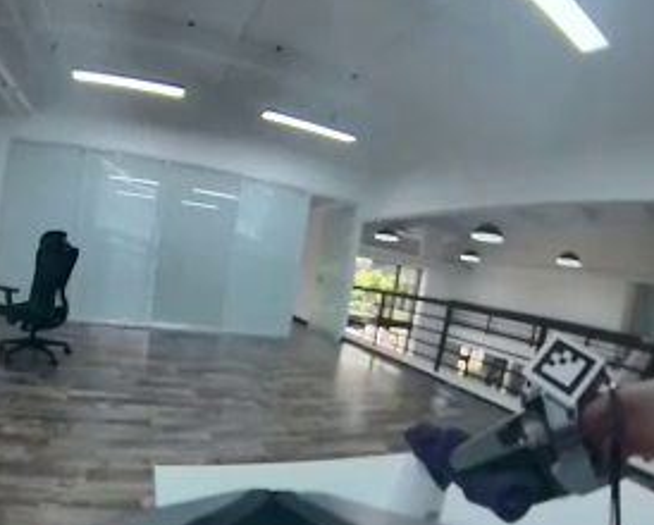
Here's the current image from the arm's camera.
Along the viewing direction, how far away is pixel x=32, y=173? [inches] 138.6 in.
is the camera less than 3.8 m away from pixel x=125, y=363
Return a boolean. True
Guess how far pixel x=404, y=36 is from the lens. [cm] 356.6 cm.
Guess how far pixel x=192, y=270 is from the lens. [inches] 178.6 in.
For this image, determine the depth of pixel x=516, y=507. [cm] 29.5 cm.
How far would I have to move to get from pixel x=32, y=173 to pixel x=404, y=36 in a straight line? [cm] 449.5 cm.
